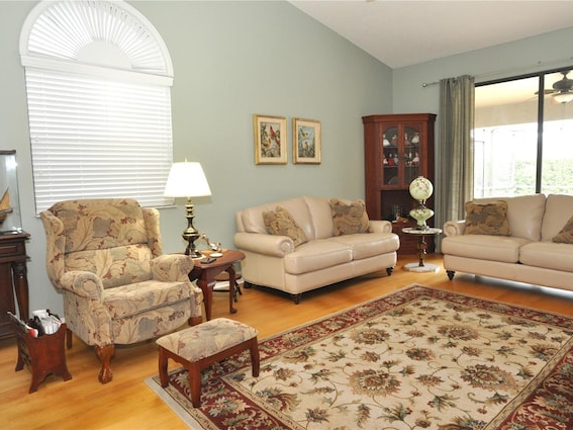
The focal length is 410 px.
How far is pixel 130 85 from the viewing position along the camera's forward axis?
3.81m

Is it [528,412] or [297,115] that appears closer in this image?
[528,412]

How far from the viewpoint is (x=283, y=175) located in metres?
5.08

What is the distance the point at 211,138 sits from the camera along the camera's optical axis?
4.35 m

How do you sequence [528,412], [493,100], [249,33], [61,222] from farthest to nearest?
1. [493,100]
2. [249,33]
3. [61,222]
4. [528,412]

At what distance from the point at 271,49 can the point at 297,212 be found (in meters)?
1.96

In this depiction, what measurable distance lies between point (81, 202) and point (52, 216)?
0.28m

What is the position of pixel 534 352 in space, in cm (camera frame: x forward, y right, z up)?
(265, 163, -91)

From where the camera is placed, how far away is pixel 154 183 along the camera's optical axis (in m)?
4.02

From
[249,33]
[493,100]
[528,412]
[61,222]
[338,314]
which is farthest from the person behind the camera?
[493,100]

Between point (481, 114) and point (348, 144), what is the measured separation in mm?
1949

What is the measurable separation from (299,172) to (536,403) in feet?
12.2

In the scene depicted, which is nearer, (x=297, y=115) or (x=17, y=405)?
(x=17, y=405)

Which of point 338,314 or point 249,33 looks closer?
point 338,314

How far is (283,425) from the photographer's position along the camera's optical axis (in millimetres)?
1981

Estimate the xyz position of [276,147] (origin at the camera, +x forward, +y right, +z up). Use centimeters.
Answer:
(495, -12, 82)

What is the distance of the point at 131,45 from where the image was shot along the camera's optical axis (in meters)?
3.77

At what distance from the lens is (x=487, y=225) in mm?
4524

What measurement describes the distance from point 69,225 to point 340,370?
85.4 inches

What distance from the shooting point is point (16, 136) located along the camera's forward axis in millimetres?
3238

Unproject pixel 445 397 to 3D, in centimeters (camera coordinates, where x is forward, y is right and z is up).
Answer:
(216, 85, -97)

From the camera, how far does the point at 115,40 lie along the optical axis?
3.68m

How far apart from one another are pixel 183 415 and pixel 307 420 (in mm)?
636
